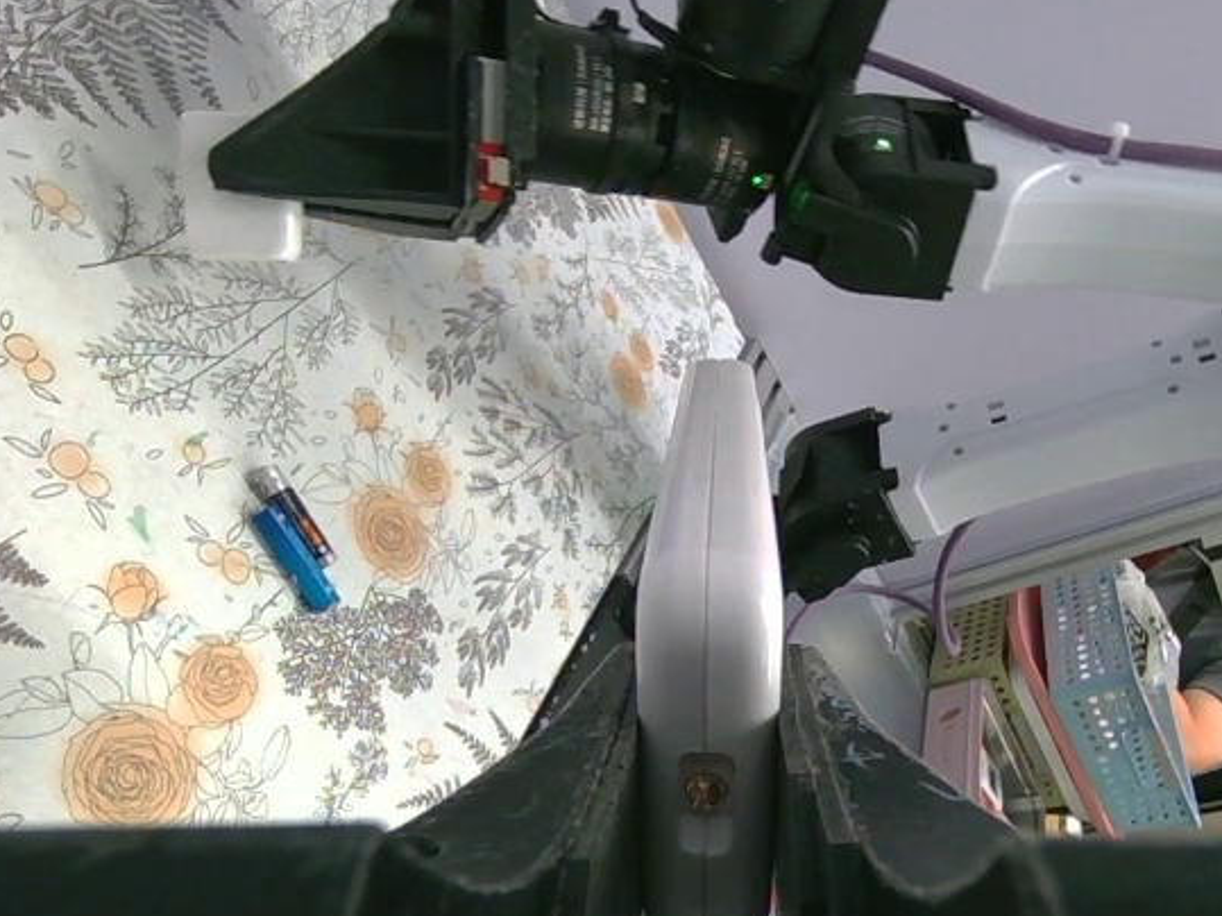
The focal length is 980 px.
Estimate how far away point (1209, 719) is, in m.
1.477
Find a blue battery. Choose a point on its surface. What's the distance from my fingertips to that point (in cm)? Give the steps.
Where the fingertips would meet: pixel (722, 666), depth ≈ 14.9 cm
Blue battery: pixel (275, 527), depth ≈ 34.9 cm
Ahead = object depth - fingertip depth = 34.9 - 14.9 = 20.0 cm
Right of the fingertips ≈ -16.4 cm
Down from the fingertips ≈ -2.4 cm
Total distance = sqrt(ahead^2 + right^2 + down^2) = sqrt(20.0^2 + (-16.4)^2 + (-2.4)^2) = 26.0 cm
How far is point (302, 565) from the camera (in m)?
0.353
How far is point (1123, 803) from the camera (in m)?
0.977
